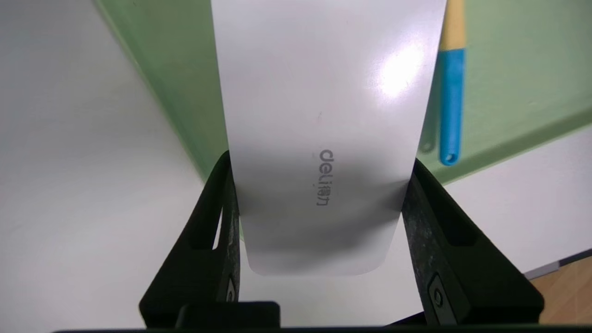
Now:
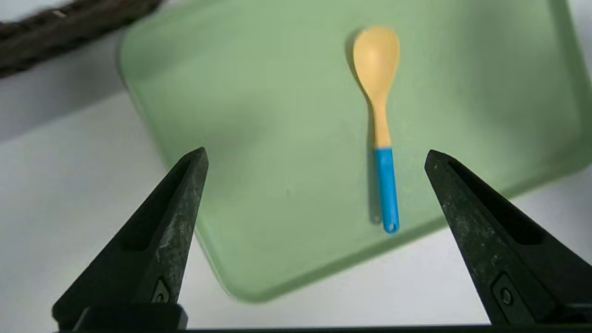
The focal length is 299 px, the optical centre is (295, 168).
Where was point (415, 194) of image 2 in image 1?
[481, 116]
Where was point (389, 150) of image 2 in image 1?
[460, 54]
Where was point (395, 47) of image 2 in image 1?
out of view
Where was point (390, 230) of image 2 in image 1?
[446, 161]
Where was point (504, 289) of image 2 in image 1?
on the gripper
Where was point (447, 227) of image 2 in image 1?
[512, 156]
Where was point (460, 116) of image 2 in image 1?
[565, 2]
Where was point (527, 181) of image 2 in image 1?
out of view
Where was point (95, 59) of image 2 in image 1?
out of view
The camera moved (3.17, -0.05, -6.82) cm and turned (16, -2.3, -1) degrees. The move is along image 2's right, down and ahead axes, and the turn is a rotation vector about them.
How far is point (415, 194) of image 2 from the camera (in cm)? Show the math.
Match in image 1: (481, 116)
Lens distortion: small
Without the rotation = (481, 116) rotated by (-16, 2.3, 1) degrees = (497, 203)
Disparity in x = 497 − 415 = 82 px
Pixels from centre = 497 − 295 = 202 px
Depth = (focal length × move right − pixels from centre × move ahead) ÷ disparity = (299 × 3.17 − 202 × (-6.82)) ÷ 82 = (947.83 − (-1377.64)) ÷ 82 = 2325.47 ÷ 82 = 28.4 cm
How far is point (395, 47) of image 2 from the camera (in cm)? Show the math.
Match in image 1: out of view, so can't triangulate
Estimated depth ≈ 26.0 cm
